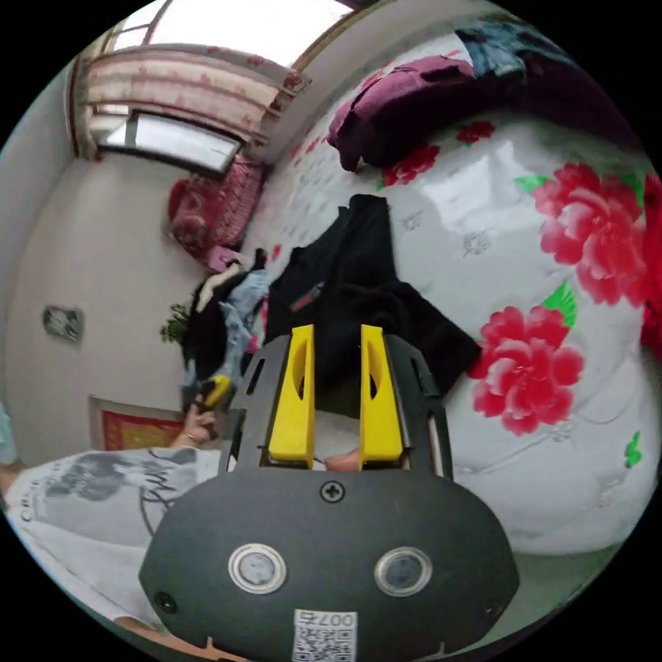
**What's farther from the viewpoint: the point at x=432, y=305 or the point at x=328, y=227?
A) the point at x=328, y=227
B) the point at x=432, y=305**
A

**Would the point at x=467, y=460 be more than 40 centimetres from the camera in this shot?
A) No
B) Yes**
A

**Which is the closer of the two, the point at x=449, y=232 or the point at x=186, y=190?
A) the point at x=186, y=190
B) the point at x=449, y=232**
B

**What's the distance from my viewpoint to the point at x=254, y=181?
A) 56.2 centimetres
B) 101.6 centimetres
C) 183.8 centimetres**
C

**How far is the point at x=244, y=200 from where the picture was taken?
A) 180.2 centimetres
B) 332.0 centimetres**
A

